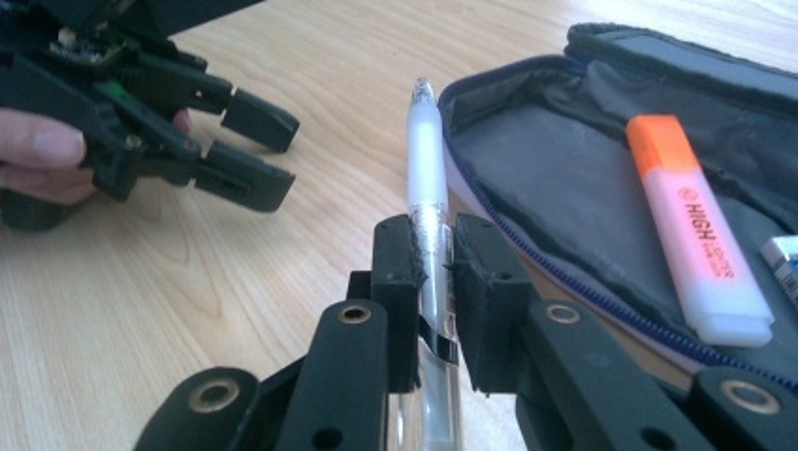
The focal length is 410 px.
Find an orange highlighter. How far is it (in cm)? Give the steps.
Pixel: (727, 312)
Endpoints: (662, 248), (723, 219)
Span in the image = √((723 - 662)² + (248 - 219)²) = 68 px
Real span ≈ 2.6 cm
Distance = focal length × real span / span in the image = 410 × 2.6 / 68 = 15.7 cm
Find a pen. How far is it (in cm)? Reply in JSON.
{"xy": [428, 198], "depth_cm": 9.7}
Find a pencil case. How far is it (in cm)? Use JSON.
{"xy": [541, 173], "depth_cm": 21.4}
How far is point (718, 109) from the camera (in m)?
0.207
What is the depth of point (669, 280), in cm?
16.9
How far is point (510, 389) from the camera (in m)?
0.078
